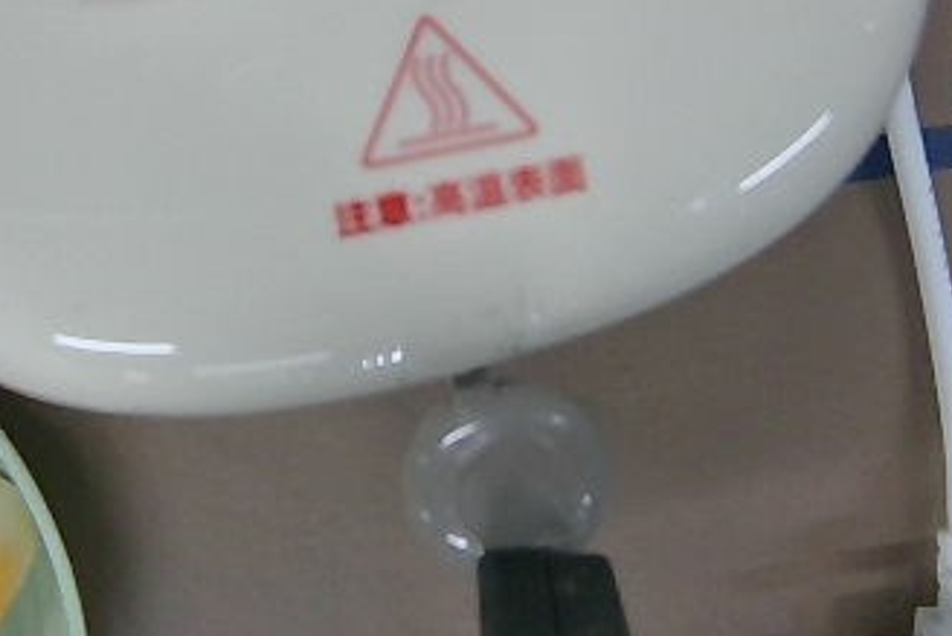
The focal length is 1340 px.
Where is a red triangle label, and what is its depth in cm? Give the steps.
Location: (448, 106)
Endpoints: (424, 18), (452, 152)
Size in the image = sqrt((452 - 424)^2 + (152 - 18)^2) = 137 px
Real size: about 1.3 cm
Distance from the camera = focal length * real size / size in the image = 1340 * 1.3 / 137 = 12.7 cm
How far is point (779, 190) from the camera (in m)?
0.14
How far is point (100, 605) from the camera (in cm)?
30.1
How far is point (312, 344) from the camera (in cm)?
13.7
